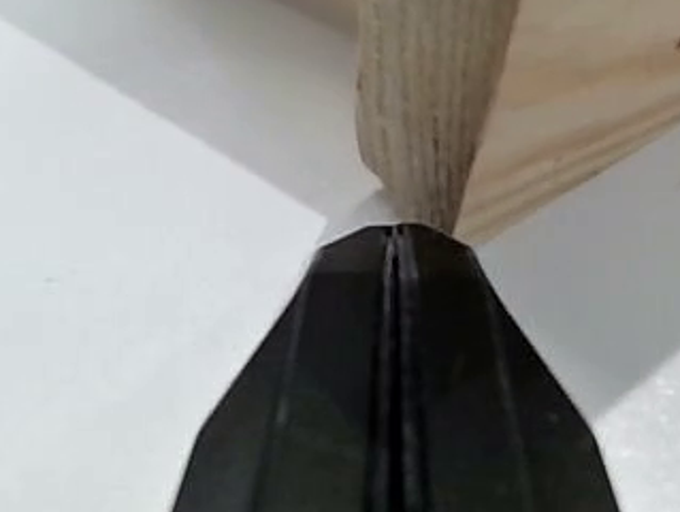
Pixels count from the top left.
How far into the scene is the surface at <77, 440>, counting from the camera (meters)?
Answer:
About 0.095 m.
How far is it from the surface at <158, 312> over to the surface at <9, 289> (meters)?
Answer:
Around 0.025 m.
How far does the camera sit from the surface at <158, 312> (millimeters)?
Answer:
Depth: 107 mm.
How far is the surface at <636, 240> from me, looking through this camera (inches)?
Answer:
Estimated at 4.3 in.
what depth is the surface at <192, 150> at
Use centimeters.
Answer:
About 13.0 cm.
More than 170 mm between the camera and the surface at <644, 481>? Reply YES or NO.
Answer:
NO
